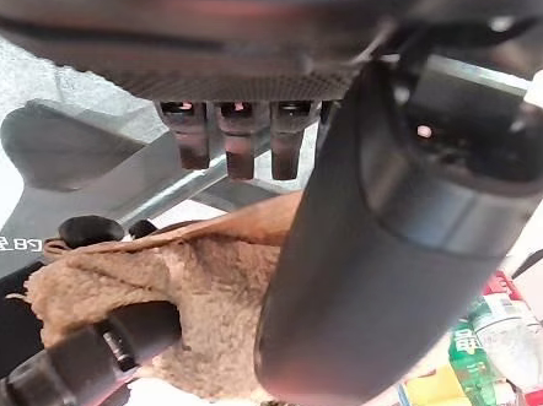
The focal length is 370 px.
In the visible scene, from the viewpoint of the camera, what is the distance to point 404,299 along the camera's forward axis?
0.07m

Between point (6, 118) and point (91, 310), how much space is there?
2.068 ft

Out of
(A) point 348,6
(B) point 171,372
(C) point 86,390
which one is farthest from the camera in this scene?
(B) point 171,372

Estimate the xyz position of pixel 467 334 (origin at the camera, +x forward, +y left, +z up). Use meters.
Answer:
(0.523, -0.270, -0.181)

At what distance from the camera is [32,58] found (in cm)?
60.5

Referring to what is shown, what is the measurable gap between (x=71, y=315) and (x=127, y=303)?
0.02m

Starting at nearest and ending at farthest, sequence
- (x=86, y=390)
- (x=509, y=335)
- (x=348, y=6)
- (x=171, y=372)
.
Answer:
(x=348, y=6), (x=86, y=390), (x=171, y=372), (x=509, y=335)

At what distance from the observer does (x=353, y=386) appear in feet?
0.29

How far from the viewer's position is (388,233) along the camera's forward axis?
56 mm

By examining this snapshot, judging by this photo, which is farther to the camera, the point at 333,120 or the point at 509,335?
the point at 509,335

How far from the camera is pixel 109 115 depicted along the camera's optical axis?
72.2cm

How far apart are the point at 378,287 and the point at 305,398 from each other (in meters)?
0.05

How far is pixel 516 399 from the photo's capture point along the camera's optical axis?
488mm

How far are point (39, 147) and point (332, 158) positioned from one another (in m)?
0.71

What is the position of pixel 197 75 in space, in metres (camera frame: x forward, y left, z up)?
(0.066, 0.013, 0.023)

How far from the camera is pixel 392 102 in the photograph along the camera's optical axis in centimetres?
5.4

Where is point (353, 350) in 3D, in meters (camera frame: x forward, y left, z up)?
(0.079, -0.017, -0.031)

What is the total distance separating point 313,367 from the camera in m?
0.09

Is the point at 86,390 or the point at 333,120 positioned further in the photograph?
the point at 86,390

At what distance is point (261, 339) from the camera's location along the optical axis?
10.5 centimetres

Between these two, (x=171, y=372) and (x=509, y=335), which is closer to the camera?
(x=171, y=372)

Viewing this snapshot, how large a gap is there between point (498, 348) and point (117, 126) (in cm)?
74.1
